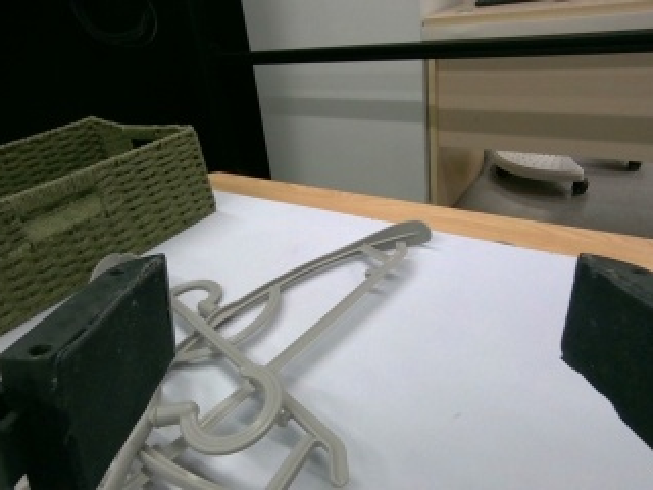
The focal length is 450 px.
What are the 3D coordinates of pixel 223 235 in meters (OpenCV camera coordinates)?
(-0.129, -0.011, 0.554)

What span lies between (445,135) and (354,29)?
470mm

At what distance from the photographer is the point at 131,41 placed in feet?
3.893

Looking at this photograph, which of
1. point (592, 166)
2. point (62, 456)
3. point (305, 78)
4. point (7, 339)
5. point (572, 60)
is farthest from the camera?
point (592, 166)

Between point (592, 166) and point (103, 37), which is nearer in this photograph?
point (103, 37)

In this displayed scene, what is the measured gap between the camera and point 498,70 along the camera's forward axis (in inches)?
52.67

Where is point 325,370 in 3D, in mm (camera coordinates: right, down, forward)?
(-1, 96, 338)

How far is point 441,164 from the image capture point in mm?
1628

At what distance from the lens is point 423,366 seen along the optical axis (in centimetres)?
32.9

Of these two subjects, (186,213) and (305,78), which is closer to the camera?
(186,213)

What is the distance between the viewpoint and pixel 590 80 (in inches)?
48.14

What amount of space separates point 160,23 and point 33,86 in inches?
16.24

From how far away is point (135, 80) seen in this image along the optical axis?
4.008 ft

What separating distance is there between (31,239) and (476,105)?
1329mm

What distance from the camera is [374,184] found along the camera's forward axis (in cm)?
174.5

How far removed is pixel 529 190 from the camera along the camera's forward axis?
1.834 meters

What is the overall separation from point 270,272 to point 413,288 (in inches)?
5.96
